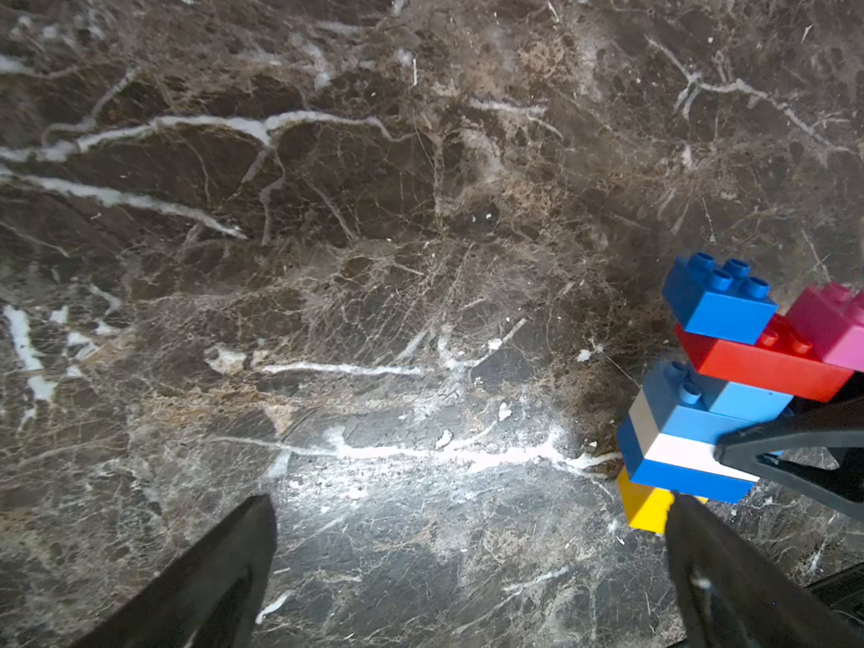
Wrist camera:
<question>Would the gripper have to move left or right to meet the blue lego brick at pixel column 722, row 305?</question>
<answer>Right, as far as I can tell.</answer>
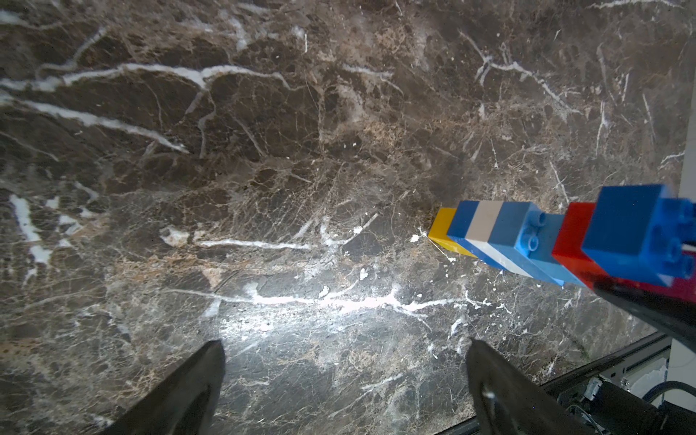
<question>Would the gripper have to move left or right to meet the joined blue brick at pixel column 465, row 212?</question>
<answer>Right, as far as I can tell.</answer>
